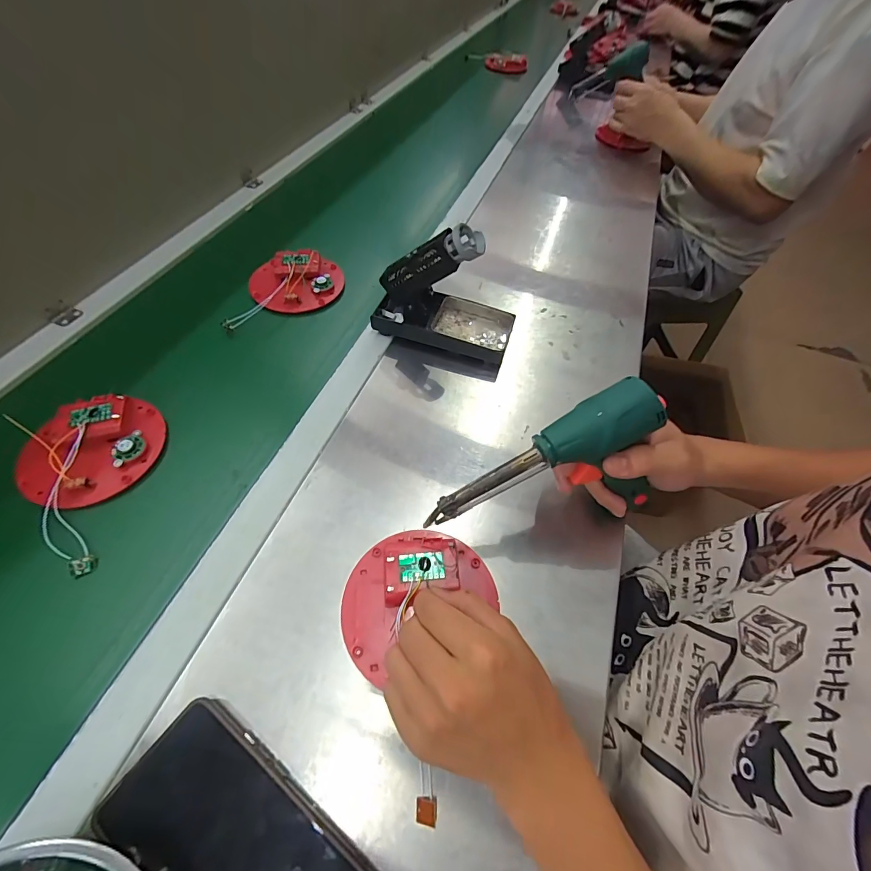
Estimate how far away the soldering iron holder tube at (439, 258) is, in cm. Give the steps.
Edges: (385, 292), (480, 231)
True span ≈ 12.1 cm
Apparent span = √((480 - 385)² + (292 - 231)²) = 113 px
Focal length ≈ 400 px
Distance = focal length × true span / apparent span = 400 × 12.1 / 113 = 42.8 cm
